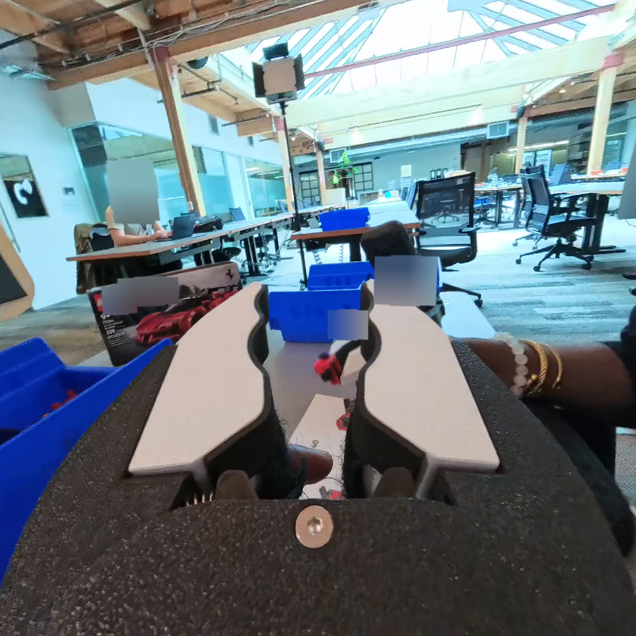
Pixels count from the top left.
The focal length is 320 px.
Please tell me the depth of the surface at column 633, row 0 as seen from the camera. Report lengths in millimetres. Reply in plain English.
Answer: The estimated depth of the surface at column 633, row 0 from the camera is 3845 mm.
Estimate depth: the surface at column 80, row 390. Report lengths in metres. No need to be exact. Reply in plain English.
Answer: The distance from the camera to the surface at column 80, row 390 is 0.44 m.
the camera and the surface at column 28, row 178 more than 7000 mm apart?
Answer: no
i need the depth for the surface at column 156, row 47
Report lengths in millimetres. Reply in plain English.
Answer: The estimated depth of the surface at column 156, row 47 from the camera is 3879 mm.
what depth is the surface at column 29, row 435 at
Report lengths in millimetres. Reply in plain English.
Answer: Relative to the camera, the surface at column 29, row 435 sits at a depth of 237 mm.
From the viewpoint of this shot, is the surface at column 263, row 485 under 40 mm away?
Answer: no
